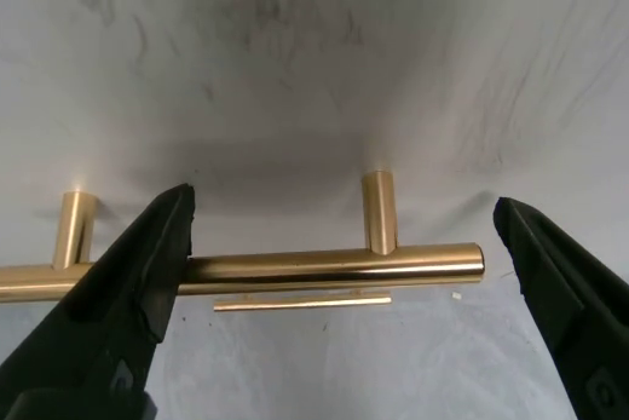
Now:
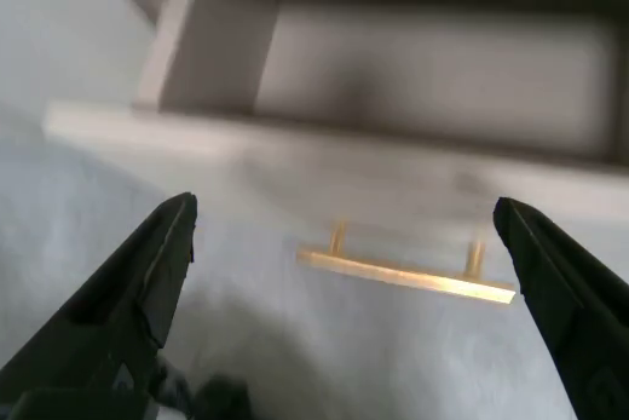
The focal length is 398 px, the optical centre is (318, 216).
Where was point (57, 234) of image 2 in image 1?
out of view
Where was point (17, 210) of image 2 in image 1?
out of view
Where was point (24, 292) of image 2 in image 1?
out of view
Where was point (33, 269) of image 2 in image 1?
out of view
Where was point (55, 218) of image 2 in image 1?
out of view
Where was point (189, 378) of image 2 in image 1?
out of view
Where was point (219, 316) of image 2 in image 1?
out of view
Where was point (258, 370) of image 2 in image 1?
out of view
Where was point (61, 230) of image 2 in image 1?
out of view
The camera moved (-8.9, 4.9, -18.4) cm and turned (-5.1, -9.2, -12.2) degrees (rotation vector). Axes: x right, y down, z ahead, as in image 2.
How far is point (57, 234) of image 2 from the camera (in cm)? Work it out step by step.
In image 1: out of view, so can't triangulate
Estimated depth ~ 81.3 cm
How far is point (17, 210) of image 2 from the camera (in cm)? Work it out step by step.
In image 1: out of view, so can't triangulate
Estimated depth ~ 84.2 cm
